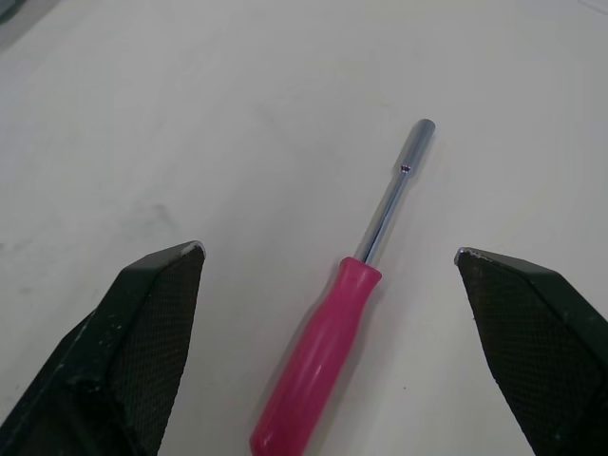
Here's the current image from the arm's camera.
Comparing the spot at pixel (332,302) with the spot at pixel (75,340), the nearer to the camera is the spot at pixel (75,340).
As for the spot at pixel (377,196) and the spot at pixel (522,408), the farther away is the spot at pixel (377,196).
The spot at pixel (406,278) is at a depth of 17.2 cm.
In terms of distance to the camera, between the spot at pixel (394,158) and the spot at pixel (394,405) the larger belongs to the spot at pixel (394,158).
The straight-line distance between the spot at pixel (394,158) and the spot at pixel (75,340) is 16.7 cm.
